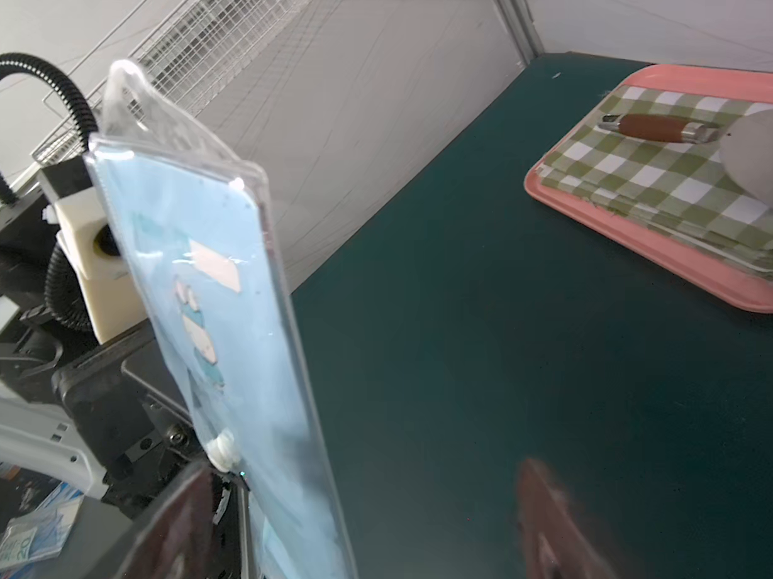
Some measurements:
Compared with the jaws, the pink tray at (692, 266) is off to the right.
From the hand's current position, the pouch at (224, 349) is to the left.
In the pointing direction, the distance still to close between the jaws and the pink tray at (692, 266) is 10.5 inches.
Moving straight along its axis, the tool tip reaches the level of the pouch at (224, 349) after 1.0 inches.
To aim directly at the pouch at (224, 349), the end effector must shift, in its own camera frame, up.
